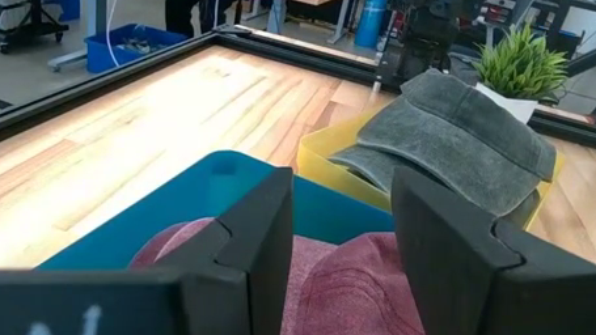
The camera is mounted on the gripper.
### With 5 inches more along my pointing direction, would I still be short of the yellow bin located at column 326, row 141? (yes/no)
Yes.

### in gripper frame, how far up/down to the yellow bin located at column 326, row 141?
Down: 4.3 inches.

